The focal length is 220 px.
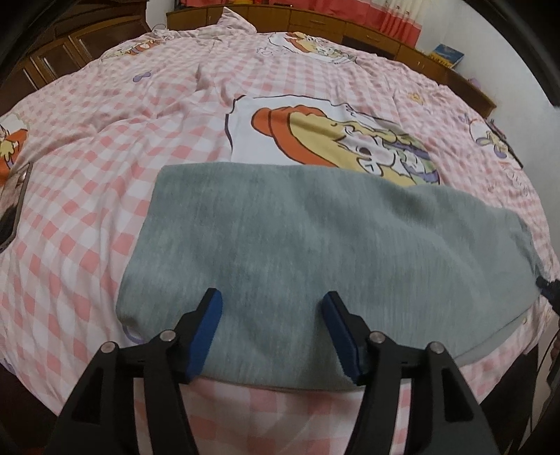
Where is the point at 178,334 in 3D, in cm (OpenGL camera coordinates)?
(-3.7, -3.8, -7.3)

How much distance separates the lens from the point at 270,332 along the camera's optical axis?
0.353 feet

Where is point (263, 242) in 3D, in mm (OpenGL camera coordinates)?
(-5, -2, -129)

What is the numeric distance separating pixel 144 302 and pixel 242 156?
145 mm

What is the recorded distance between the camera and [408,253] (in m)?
0.135

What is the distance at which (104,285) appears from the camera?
4.23 inches

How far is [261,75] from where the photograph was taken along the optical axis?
12.49 inches

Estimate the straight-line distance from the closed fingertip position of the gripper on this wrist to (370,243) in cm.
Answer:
7.4

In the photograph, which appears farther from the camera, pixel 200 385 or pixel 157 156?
pixel 157 156

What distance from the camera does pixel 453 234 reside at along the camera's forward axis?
166 mm

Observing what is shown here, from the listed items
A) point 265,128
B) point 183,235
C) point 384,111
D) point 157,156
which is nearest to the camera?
point 183,235

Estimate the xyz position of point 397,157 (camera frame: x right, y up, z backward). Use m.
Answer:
(0.163, 0.106, -0.228)

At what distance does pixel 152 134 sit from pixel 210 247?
180mm

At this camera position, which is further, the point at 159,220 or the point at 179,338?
the point at 159,220

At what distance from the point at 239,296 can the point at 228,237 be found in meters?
0.037

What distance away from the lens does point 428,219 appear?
0.162m

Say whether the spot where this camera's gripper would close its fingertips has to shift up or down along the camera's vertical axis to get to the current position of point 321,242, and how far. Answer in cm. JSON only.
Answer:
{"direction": "up", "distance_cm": 3.3}

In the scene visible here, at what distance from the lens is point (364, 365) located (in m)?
0.063

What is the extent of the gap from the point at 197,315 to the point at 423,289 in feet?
0.488

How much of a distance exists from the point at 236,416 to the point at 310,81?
480mm

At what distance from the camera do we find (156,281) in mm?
112

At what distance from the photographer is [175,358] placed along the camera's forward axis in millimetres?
64

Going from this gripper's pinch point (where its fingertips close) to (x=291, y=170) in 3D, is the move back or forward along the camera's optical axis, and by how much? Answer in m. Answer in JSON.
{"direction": "forward", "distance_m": 0.024}

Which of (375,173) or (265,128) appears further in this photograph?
(265,128)

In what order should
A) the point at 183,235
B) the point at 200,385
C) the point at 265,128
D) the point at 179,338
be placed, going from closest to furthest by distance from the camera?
the point at 179,338 → the point at 200,385 → the point at 183,235 → the point at 265,128

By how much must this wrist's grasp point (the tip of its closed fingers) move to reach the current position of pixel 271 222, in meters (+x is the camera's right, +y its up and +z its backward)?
(0.000, 0.046, -0.005)

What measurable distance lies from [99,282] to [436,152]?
1.527 ft
